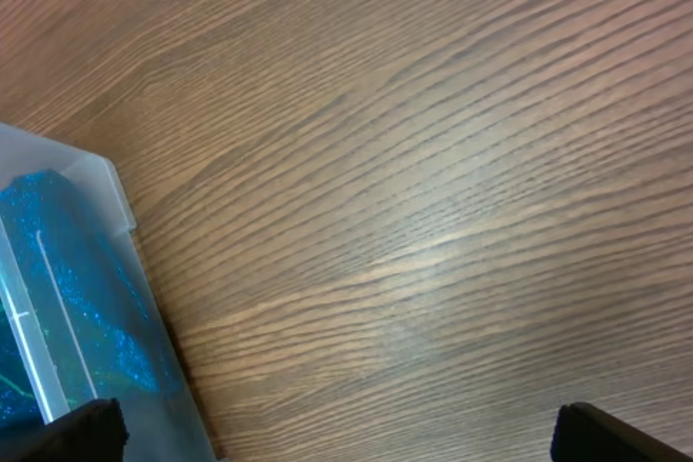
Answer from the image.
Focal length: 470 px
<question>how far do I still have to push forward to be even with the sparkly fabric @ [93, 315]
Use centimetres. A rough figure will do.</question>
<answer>around 20 centimeters</answer>
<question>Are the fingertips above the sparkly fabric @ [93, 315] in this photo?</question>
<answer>no</answer>
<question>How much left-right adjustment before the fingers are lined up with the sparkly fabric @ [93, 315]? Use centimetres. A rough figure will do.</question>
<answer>left: 17 centimeters</answer>
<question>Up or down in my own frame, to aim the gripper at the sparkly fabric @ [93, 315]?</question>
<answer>down</answer>
